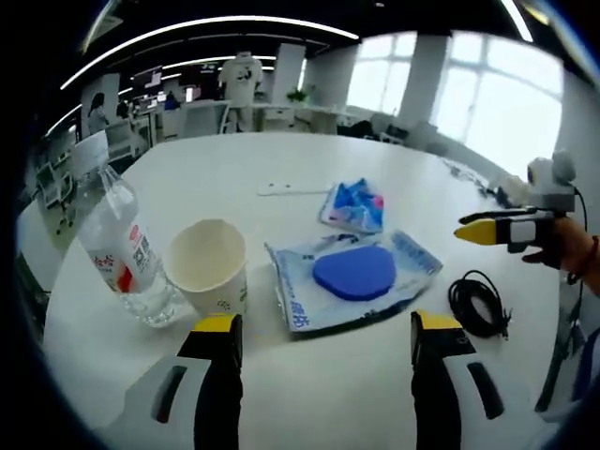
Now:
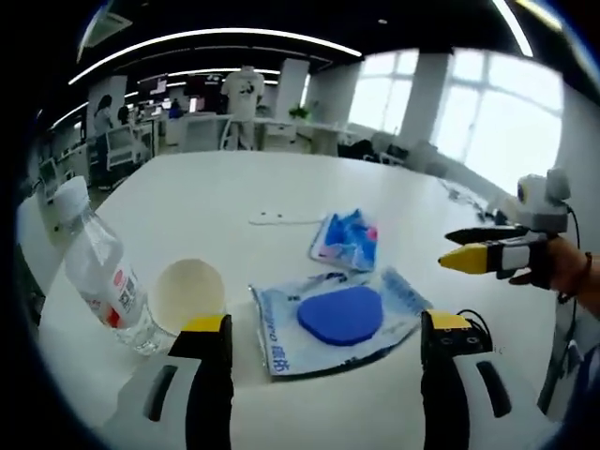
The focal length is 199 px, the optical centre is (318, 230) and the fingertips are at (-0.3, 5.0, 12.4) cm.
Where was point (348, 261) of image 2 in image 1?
[358, 223]
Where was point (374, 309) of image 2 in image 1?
[387, 267]
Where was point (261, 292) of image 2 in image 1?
[276, 252]
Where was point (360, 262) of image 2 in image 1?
[369, 224]
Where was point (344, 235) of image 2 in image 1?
[352, 201]
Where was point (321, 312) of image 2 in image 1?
[335, 270]
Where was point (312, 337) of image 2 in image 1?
[329, 293]
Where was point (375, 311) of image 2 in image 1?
[388, 268]
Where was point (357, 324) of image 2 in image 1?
[372, 280]
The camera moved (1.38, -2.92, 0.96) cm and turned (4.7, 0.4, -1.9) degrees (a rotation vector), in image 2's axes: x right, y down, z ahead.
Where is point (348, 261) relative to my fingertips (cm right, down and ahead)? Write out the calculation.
In image 1: (358, 223)
Lens distortion: small
Corrected for the turn = (358, 223) rotated by (-4.7, -0.4, 1.9) degrees = (357, 241)
Disparity in y = 241 − 261 = -20 px
Pixels from centre = 241 − 230 = 11 px
Depth = (focal length × move down − pixels from centre × move ahead) / disparity = (199 × (-2.92) − 11 × 0.96) / (-20) = (-581.08 − 10.56) / (-20) = -591.64 / (-20) = 29.6 cm
Right of the camera = (x − centre x) × depth / focal length = (348 − 318) × 29.6 / 199 = 4.5 cm
Down from the camera = (y − centre y) × depth / focal length = (261 − 230) × 29.6 / 199 = 4.6 cm
Offset = (right, down, depth) − fingertips = (4.5, 4.6, 29.6) − (-0.3, 5.0, 12.4) = (4.8, -0.4, 17.2) cm
Between the fingers? no
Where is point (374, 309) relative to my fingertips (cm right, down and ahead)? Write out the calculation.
In image 1: (387, 267)
Lens distortion: too large to triangulate
Depth by eye ≈ 22.7 cm
Right of the camera ≈ 6.9 cm
Down from the camera ≈ 9.8 cm
Offset = (right, down, depth) − fingertips = (6.9, 9.8, 22.7) − (-0.3, 5.0, 12.4) = (7.2, 4.8, 10.3) cm
Between the fingers? no
